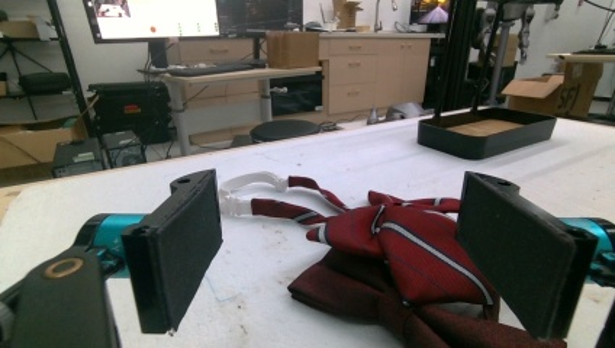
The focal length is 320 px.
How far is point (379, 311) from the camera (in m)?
0.152
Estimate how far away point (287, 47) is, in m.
1.592
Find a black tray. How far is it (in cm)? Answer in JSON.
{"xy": [525, 128], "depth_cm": 41.0}
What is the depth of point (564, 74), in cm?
191.1
